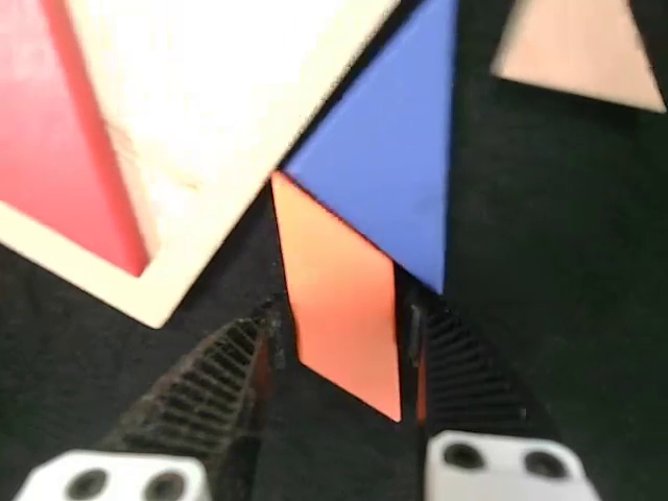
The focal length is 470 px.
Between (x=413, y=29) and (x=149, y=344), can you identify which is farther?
(x=149, y=344)

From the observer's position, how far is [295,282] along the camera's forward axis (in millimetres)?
116

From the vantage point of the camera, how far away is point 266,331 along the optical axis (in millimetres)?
112

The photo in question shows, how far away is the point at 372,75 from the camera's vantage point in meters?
0.10

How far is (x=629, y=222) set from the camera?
4.57 inches

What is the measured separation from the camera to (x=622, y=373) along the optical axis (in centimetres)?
13.3

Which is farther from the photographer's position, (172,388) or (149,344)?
(149,344)

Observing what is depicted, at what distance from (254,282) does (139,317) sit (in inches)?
1.15

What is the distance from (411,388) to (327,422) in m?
0.03

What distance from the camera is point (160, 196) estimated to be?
110 millimetres

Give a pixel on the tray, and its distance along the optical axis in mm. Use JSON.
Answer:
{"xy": [210, 223], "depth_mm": 108}

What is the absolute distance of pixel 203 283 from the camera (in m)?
0.12

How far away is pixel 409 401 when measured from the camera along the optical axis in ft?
0.44

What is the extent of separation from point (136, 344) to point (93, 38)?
3.01 inches

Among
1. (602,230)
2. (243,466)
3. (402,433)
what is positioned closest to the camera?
(243,466)

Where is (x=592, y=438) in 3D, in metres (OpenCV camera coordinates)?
(0.079, 0.058, 0.142)

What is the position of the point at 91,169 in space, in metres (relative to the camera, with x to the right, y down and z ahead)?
(-0.051, -0.016, 0.103)

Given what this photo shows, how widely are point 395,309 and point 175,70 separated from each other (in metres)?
0.07
